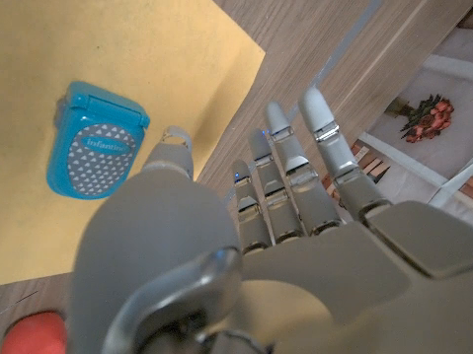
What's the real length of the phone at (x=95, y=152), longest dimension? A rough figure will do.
81 mm

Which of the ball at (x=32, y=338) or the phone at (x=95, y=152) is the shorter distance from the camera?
the phone

